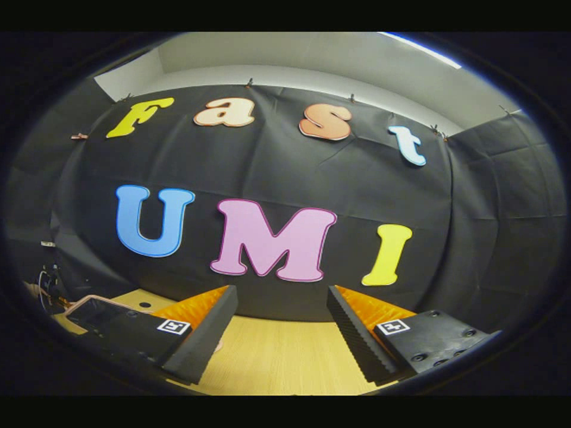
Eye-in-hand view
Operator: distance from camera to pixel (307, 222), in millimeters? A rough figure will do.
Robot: About 558 millimeters.
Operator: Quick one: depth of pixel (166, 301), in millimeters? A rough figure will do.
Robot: About 596 millimeters.
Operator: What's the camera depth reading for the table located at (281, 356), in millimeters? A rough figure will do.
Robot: About 421 millimeters.
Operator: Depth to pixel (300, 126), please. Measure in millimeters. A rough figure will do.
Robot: About 562 millimeters.
